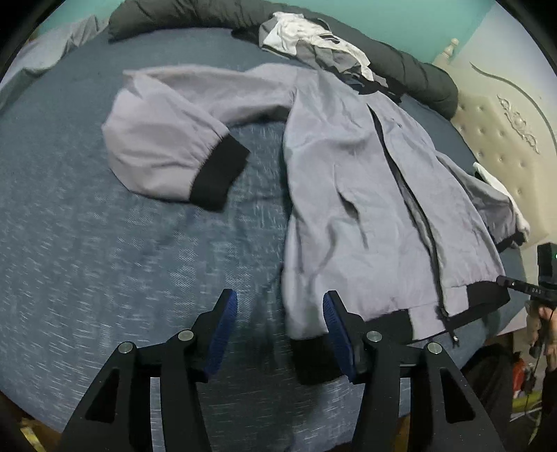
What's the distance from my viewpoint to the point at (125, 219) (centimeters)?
17.0 cm
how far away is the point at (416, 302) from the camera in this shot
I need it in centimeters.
21.7 cm
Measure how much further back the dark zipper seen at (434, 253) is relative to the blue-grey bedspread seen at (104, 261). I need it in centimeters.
11.5 cm
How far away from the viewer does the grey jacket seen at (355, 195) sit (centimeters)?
25.2 cm
